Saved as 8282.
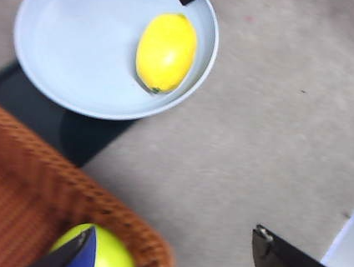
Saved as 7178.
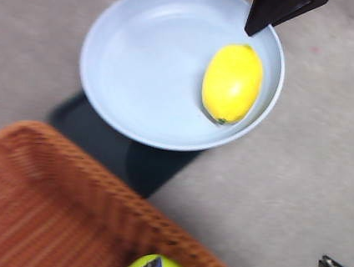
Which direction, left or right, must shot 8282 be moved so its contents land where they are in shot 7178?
right
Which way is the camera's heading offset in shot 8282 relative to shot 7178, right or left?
right
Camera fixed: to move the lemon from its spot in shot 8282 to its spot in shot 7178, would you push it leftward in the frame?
no
